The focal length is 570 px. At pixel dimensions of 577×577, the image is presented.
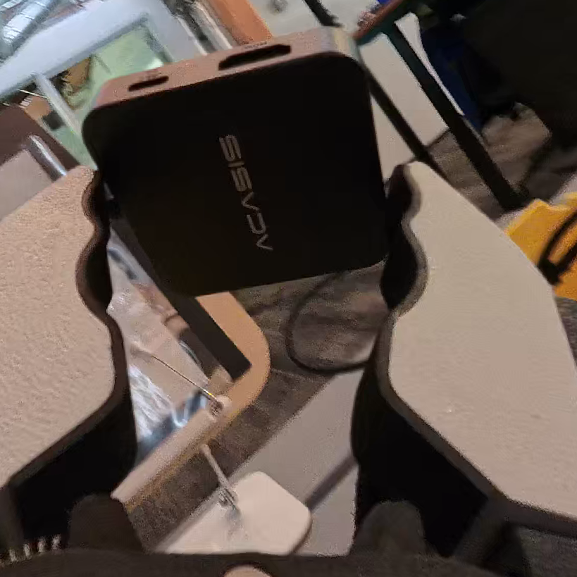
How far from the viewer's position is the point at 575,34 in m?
1.33

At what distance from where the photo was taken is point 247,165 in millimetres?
118

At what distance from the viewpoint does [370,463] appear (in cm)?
8.0

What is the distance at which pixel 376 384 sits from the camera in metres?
0.08

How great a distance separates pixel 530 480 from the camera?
0.07m

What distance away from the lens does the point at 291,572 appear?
0.06 metres

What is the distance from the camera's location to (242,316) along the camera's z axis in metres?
0.53
